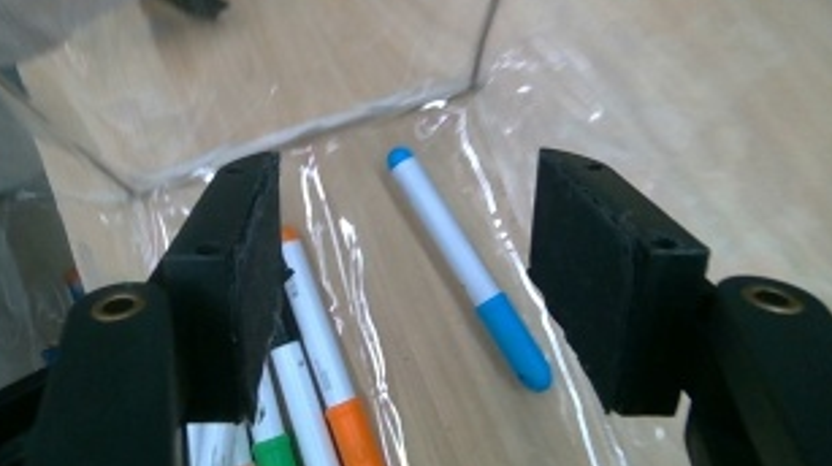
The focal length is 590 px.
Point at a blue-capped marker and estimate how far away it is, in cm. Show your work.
Pixel: (505, 326)
Edges: (392, 150), (545, 389)
Apparent size = sqrt((545 - 392)^2 + (389 - 150)^2) = 284 px
Real size: about 13.6 cm
Depth = focal length * real size / apparent size = 590 * 13.6 / 284 = 28.3 cm
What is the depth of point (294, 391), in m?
0.268
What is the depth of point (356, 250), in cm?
30.5
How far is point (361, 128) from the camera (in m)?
0.328
